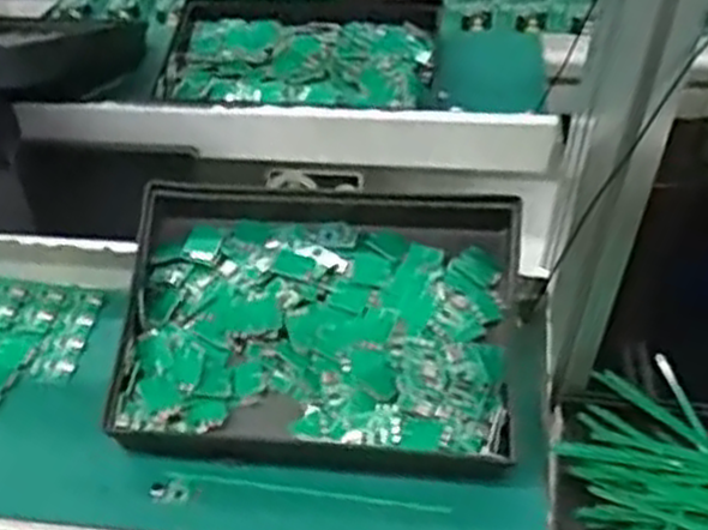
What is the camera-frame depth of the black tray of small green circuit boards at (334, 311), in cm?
53.9
